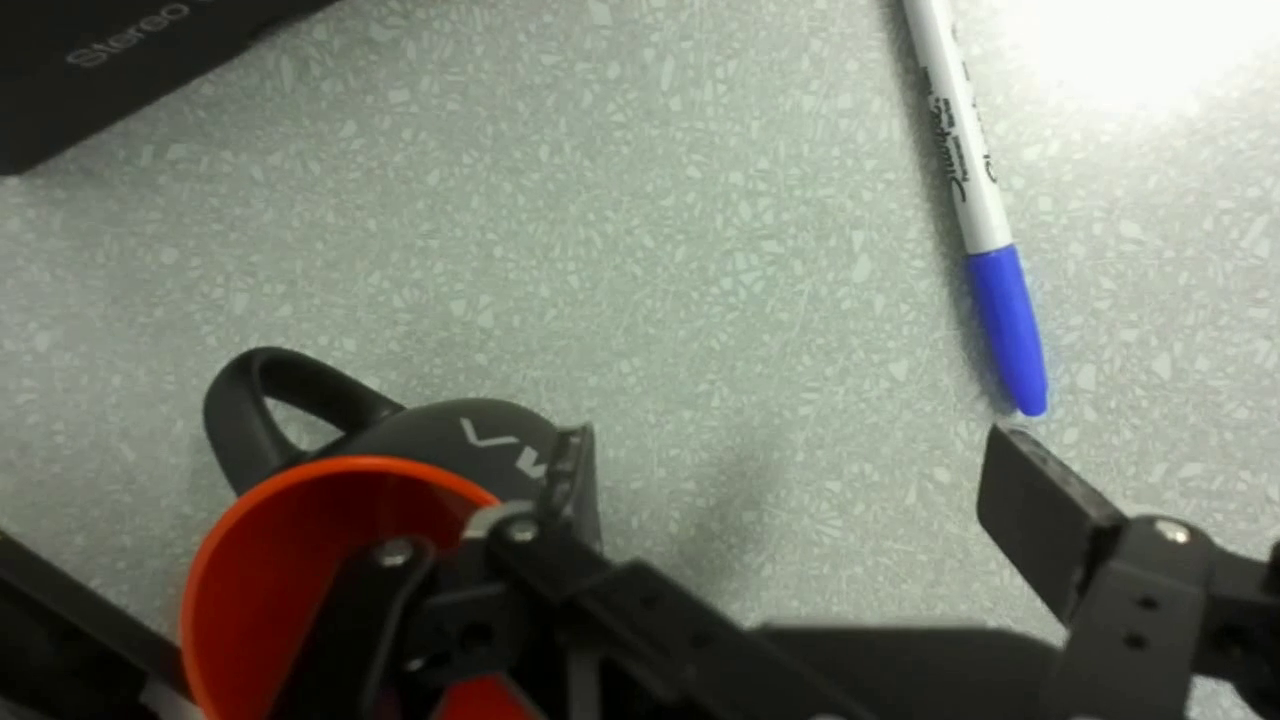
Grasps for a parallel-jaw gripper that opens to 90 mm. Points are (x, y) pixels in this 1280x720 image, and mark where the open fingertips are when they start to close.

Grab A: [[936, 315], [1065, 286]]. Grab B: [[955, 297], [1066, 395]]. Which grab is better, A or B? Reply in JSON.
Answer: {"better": "A", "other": "slips"}

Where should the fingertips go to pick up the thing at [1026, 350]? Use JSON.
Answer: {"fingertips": [[952, 353], [1064, 321]]}

